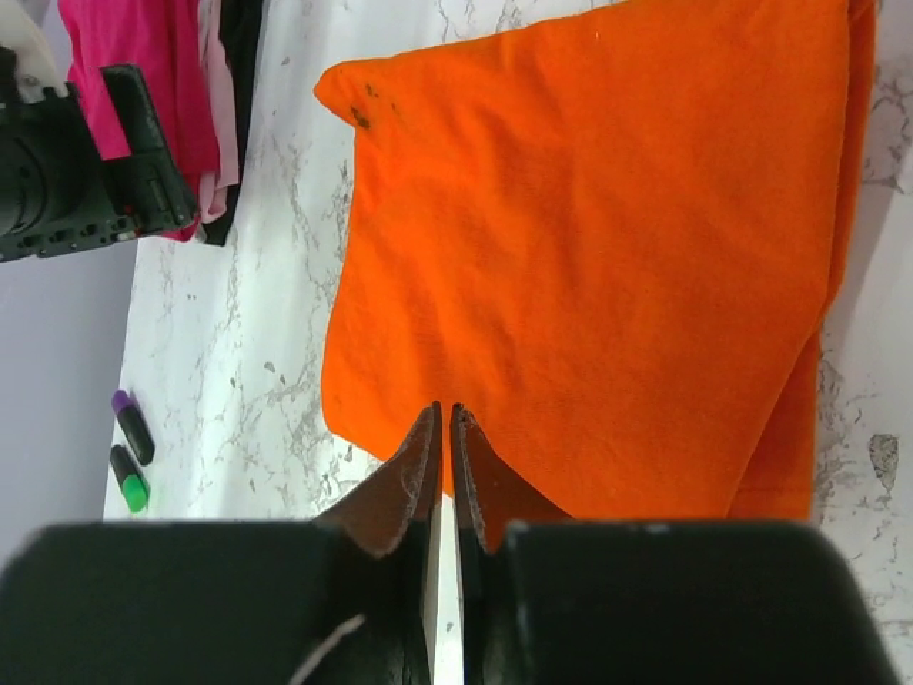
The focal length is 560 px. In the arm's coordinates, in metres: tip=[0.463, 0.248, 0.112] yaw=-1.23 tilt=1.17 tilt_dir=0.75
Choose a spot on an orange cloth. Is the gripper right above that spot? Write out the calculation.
Orange cloth: at (604, 203)
Going straight down, the gripper lands at: (574, 420)
Error right in the picture ≈ 0.014 m
Error up in the picture ≈ 0.077 m
Picture right, in the arm's axes = (cos(yaw), sin(yaw)) = (cos(-1.23), sin(-1.23)) = (0.334, -0.942)
Picture up, in the arm's axes = (-sin(yaw), cos(yaw)) = (0.942, 0.334)
Move = error right * picture right + error up * picture up = 0.014 * (0.334, -0.942) + 0.077 * (0.942, 0.334) = (0.077, 0.013) m
Target = tip + move = (0.463, 0.248) + (0.077, 0.013) = (0.540, 0.261) m
Distance to move = sqrt(0.077^2 + 0.013^2) = 0.078 m
Lined up (within 0.02 m)? 0.078 >= 0.02, so no
